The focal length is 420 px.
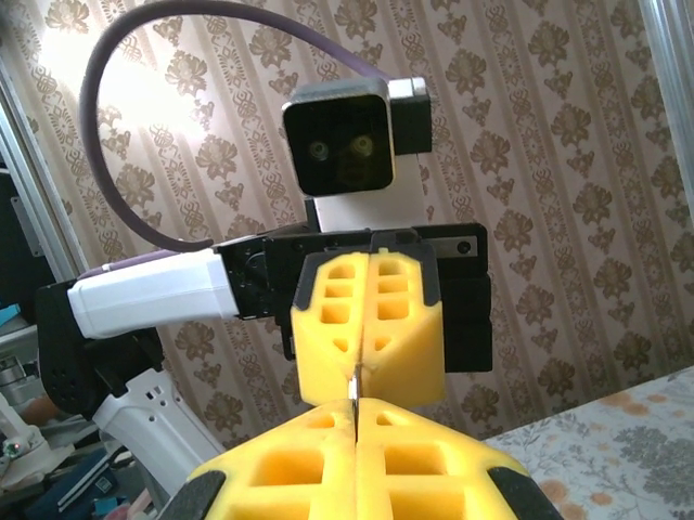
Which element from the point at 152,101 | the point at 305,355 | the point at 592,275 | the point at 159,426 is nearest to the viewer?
the point at 305,355

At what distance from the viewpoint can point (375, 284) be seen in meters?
0.149

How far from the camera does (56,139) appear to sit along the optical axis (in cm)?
66.8

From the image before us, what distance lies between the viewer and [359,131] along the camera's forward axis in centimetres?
16.9

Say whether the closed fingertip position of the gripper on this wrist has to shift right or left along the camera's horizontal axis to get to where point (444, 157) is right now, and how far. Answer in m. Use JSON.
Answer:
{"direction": "right", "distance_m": 0.152}

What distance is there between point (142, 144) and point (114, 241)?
0.534 feet

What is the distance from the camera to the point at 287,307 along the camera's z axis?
0.199m

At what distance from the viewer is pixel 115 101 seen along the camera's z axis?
659mm

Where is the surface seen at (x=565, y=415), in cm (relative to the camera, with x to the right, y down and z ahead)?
(33.6, 24.4, 65.6)

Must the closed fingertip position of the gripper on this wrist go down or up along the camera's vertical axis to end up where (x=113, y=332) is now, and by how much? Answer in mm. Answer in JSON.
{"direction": "down", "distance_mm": 27}

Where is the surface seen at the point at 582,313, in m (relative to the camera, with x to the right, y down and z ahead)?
(0.404, 0.094, 0.729)

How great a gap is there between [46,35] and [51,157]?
0.612ft

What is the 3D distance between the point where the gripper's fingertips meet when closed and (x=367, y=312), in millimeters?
47

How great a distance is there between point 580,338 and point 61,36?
0.985 meters

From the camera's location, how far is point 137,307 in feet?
1.131

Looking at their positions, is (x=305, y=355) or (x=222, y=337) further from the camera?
(x=222, y=337)

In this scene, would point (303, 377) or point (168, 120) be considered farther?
point (168, 120)

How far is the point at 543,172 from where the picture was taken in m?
0.700

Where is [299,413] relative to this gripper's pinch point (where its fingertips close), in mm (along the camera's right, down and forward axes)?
(-88, 229, 635)

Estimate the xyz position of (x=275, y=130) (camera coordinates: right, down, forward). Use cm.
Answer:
(-11.8, -20.6, 67.4)

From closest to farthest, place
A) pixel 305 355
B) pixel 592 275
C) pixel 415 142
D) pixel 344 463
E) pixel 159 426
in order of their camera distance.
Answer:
pixel 344 463 → pixel 305 355 → pixel 415 142 → pixel 159 426 → pixel 592 275

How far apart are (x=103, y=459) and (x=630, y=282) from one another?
1094 mm

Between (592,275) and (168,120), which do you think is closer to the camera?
(168,120)

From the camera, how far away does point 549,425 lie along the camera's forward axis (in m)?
0.646

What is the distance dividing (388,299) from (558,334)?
696 mm

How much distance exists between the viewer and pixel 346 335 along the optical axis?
0.416 feet

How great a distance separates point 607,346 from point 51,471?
132.4 cm
